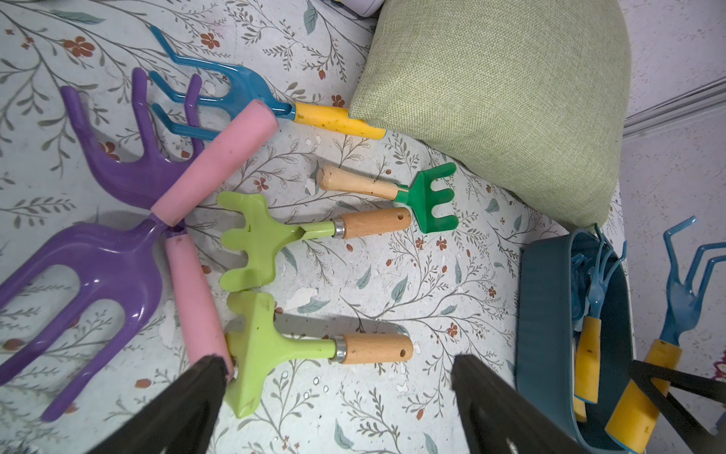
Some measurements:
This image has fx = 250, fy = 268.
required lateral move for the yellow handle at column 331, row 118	Left
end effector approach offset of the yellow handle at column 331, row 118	20.0 centimeters
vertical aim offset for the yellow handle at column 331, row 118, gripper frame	6.3 centimeters up
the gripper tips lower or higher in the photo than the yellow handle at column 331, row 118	Lower
